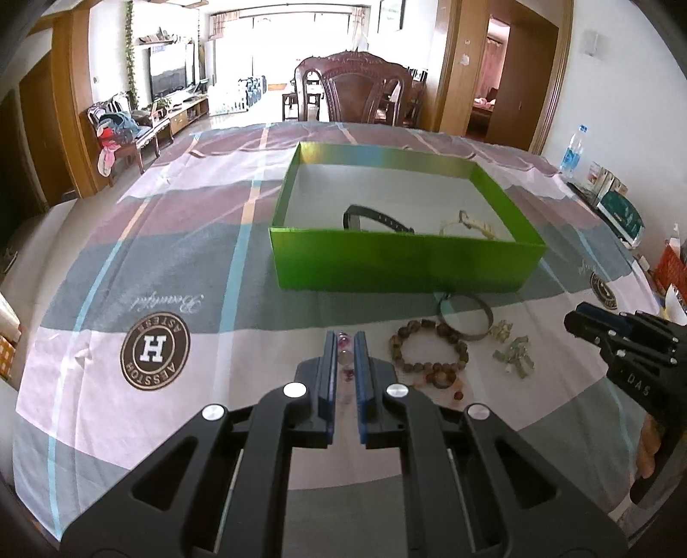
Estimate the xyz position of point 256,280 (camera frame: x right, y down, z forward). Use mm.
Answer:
(-87, 8, 253)

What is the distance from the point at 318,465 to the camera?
144 mm

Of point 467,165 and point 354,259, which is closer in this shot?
point 354,259

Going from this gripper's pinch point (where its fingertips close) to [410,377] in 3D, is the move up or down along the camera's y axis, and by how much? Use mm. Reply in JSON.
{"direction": "down", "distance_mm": 49}

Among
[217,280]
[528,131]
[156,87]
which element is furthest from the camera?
[156,87]

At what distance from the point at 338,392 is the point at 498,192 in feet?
1.027

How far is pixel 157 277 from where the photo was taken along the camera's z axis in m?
0.243

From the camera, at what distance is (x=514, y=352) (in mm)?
213

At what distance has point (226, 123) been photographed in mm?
3175

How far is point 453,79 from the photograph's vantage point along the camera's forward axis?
1604 millimetres

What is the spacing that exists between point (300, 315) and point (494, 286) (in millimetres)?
207

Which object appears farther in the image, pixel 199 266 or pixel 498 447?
pixel 199 266

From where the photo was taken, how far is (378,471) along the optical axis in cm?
14.3

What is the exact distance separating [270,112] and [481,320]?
434.8 cm

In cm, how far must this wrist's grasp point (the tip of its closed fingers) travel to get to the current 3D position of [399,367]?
9.4

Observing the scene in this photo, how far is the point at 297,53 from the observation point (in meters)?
3.798

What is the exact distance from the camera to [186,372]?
17.8cm

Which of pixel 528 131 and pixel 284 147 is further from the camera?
pixel 528 131

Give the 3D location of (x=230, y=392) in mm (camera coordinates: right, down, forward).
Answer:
(-86, 92, 174)

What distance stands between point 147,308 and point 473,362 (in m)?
0.320

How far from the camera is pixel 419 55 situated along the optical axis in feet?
6.620

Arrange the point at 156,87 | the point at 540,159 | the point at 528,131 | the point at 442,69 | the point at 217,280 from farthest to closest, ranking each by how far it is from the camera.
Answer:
the point at 156,87, the point at 528,131, the point at 442,69, the point at 540,159, the point at 217,280

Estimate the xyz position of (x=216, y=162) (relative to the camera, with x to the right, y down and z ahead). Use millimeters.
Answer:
(-252, -217, 447)

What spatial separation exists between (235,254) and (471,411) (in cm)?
27.2

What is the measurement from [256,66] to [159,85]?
2140 mm

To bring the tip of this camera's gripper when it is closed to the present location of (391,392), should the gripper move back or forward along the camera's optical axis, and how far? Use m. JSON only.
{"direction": "back", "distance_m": 0.056}

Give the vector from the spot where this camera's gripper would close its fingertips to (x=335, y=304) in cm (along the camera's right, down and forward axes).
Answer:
(-0.8, -0.5, 11.0)
